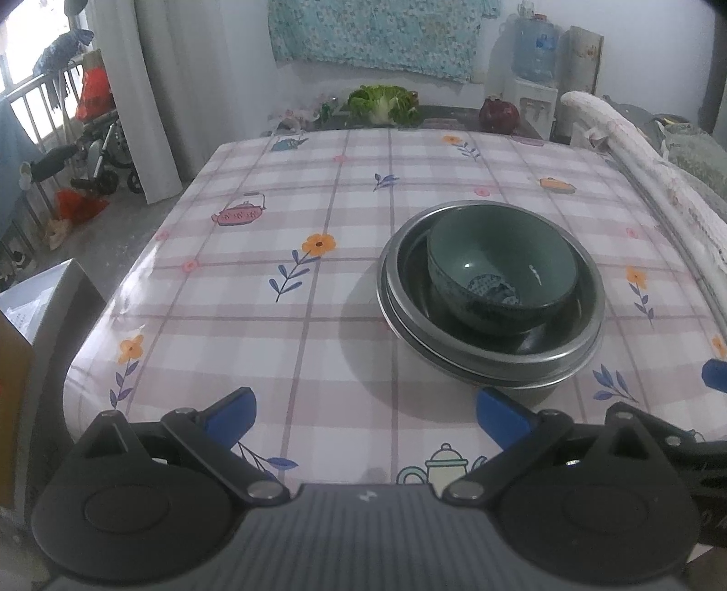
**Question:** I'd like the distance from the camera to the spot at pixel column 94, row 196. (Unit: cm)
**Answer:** around 159.3 centimeters

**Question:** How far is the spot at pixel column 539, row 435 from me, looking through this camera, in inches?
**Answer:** around 3.0 inches

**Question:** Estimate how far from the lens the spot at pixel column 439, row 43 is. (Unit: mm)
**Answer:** around 1588 millimeters

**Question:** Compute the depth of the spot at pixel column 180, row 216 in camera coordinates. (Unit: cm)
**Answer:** around 42.8 centimeters

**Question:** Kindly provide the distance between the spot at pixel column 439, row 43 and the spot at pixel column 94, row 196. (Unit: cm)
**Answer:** around 230.8 centimeters

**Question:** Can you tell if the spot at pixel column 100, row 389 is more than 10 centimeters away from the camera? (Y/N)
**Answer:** Y

